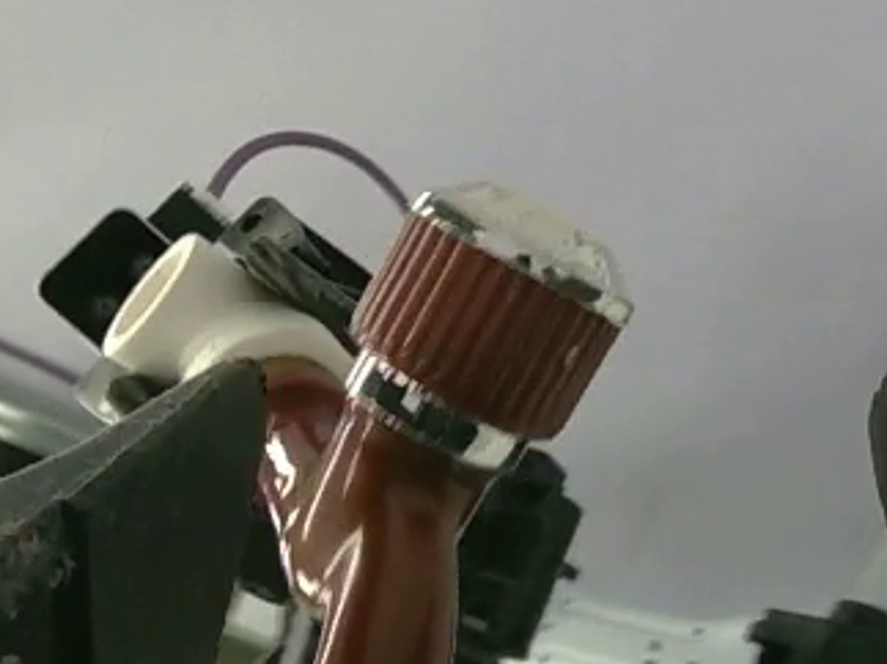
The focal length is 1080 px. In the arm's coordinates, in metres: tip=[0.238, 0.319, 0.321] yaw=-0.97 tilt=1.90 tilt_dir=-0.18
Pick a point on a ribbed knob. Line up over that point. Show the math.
Ribbed knob: at (495, 314)
Spot straight below the gripper: (565, 388)
Gap right in the picture ≈ 0.005 m, after correcting for the viewing angle (in raw pixels, the point is left of the landing spot)
Gap up in the picture ≈ 0.000 m
Picture right, in the arm's axes = (cos(yaw), sin(yaw)) = (cos(-0.97), sin(-0.97)) = (0.565, -0.825)
Picture up, in the arm's axes = (-sin(yaw), cos(yaw)) = (0.825, 0.565)
Move = gap right · picture right + gap up · picture up = 0.005 · (0.565, -0.825) + 0.000 · (0.825, 0.565) = (0.003, -0.004) m
Goal = tip + move = (0.238, 0.319) + (0.003, -0.004) = (0.241, 0.315) m
Length of the move = √(0.003² + (-0.004)²) = 0.005 m
Already lined up (within 0.02 m)? 0.005 < 0.02, so yes
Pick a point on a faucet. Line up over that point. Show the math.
Faucet: at (369, 561)
Spot straight below the gripper: (565, 388)
Gap right in the picture ≈ -0.034 m
Gap up in the picture ≈ 0.000 m
Picture right, in the arm's axes = (cos(yaw), sin(yaw)) = (cos(-0.97), sin(-0.97)) = (0.565, -0.825)
Picture up, in the arm's axes = (-sin(yaw), cos(yaw)) = (0.825, 0.565)
Move = gap right · picture right + gap up · picture up = -0.034 · (0.565, -0.825) + 0.000 · (0.825, 0.565) = (-0.019, 0.028) m
Goal = tip + move = (0.238, 0.319) + (-0.019, 0.028) = (0.219, 0.347) m
Length of the move = √((-0.019)² + 0.028²) = 0.034 m
Already lined up (within 0.02 m)? 0.034 ≥ 0.02, so no
